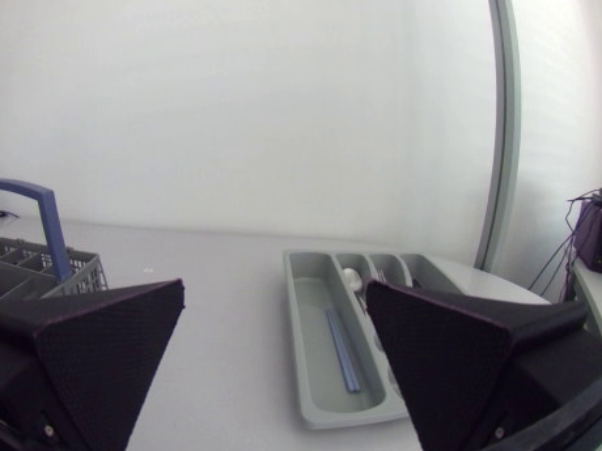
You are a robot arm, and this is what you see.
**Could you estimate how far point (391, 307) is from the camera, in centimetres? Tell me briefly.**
Along the camera's viewing axis, point (391, 307) is 8.3 centimetres out.

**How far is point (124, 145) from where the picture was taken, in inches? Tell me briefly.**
In camera coordinates, point (124, 145) has a depth of 28.0 inches.

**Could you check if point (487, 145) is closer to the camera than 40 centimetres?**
No.

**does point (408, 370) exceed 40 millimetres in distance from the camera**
Yes.

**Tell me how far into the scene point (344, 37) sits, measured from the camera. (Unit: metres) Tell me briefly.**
From the viewpoint of this photo, point (344, 37) is 0.692 metres away.

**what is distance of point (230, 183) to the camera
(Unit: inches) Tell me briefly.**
Relative to the camera, point (230, 183) sits at a depth of 30.4 inches.

